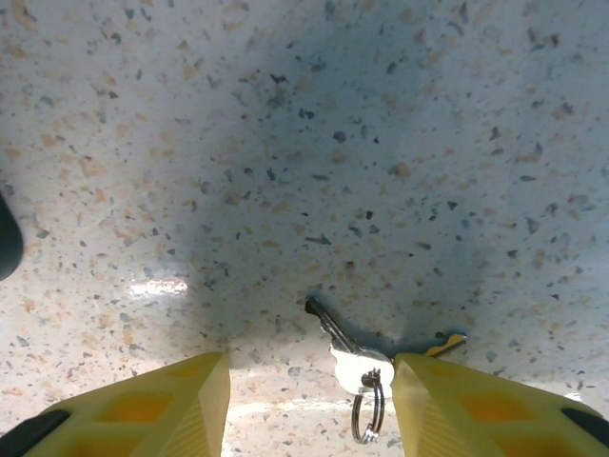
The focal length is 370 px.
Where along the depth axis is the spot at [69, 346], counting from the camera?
roughly 101 millimeters
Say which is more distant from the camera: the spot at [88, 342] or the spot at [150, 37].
the spot at [88, 342]
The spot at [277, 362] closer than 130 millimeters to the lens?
yes
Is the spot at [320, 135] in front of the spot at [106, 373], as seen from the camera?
yes
